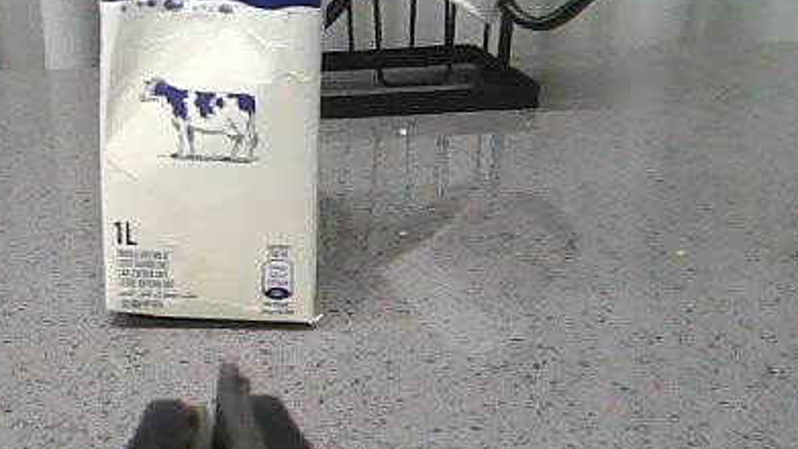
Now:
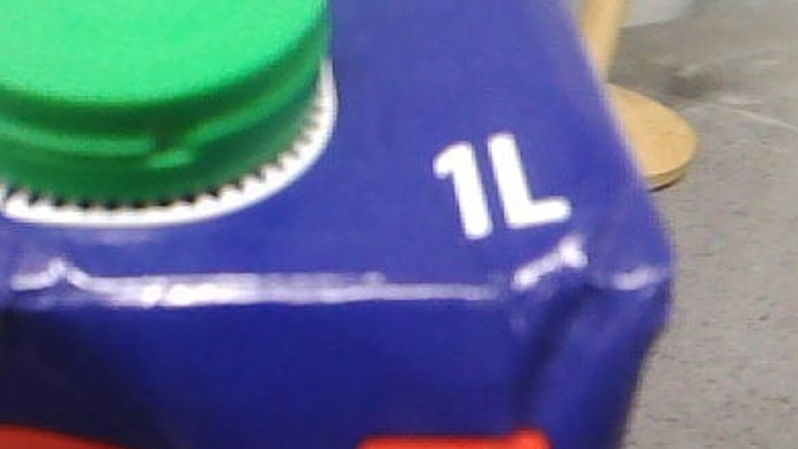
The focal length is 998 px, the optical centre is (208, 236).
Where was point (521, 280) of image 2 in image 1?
out of view
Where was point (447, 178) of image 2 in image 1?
out of view
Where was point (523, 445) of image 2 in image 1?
out of view
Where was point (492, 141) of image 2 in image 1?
out of view
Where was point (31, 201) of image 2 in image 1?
out of view
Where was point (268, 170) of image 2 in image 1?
out of view
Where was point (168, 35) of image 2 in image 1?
out of view
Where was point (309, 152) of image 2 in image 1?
out of view
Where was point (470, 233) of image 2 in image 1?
out of view
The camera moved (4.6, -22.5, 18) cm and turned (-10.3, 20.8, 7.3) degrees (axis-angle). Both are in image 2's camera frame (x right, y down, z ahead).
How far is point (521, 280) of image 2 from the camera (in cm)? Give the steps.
Same point in image 1: out of view, so can't triangulate
Depth ≈ 5.6 cm
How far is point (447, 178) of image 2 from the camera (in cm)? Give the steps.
Same point in image 1: out of view, so can't triangulate
Depth ≈ 6.1 cm
